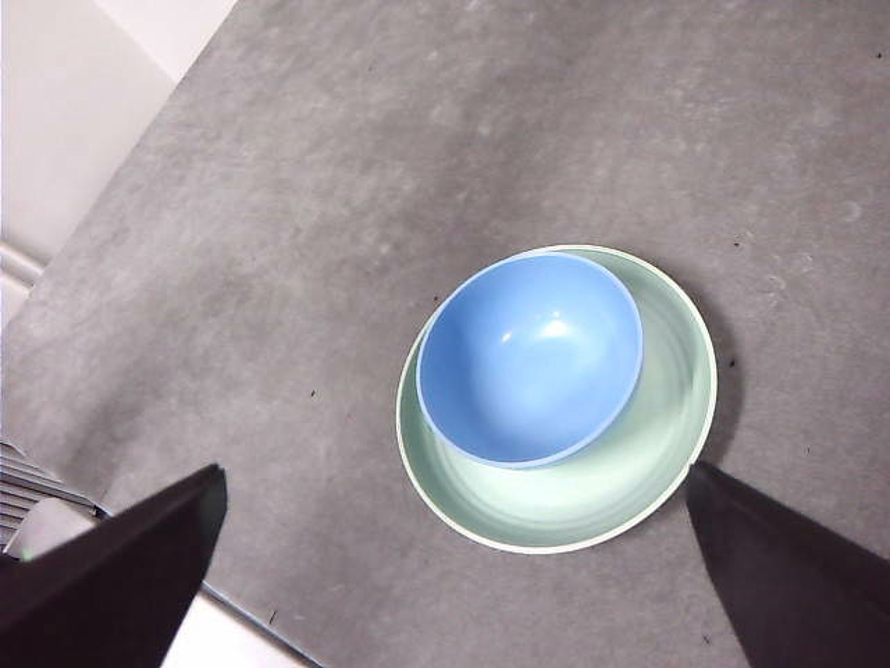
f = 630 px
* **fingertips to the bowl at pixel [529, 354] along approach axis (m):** 0.281
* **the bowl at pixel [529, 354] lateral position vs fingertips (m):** right: 0.048
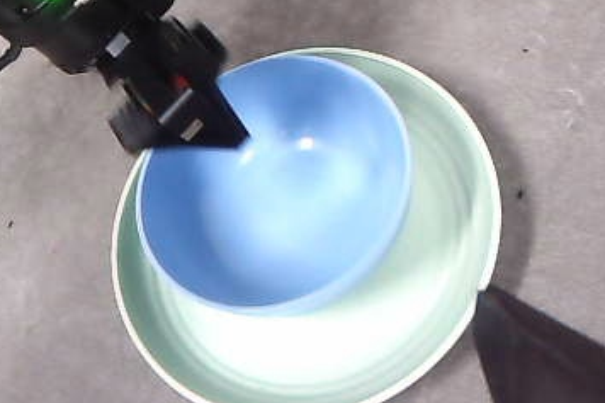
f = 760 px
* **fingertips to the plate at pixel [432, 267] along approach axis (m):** 0.209
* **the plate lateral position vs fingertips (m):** right: 0.113
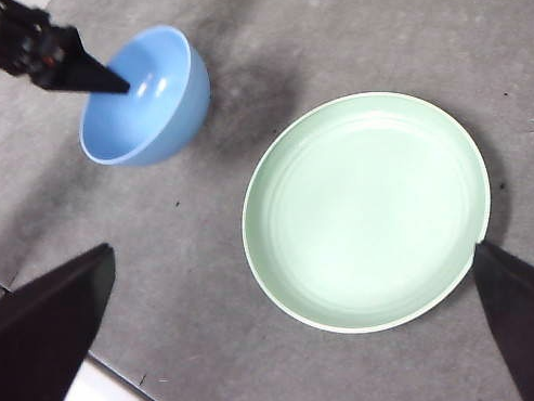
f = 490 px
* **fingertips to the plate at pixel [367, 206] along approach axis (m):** 0.246
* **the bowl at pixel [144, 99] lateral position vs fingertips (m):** left: 0.154
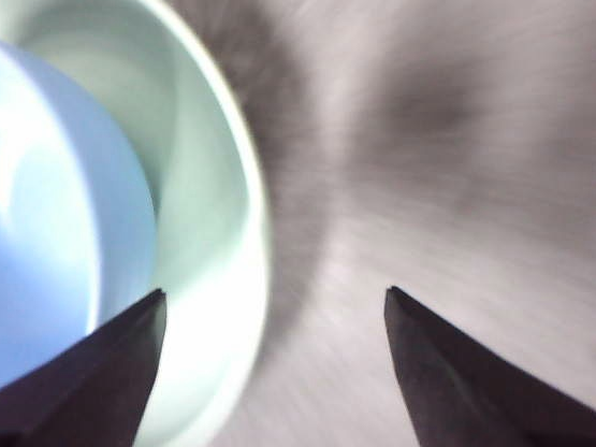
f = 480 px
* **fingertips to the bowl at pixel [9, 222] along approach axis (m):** 0.080
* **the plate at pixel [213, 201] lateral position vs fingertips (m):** left: 0.022
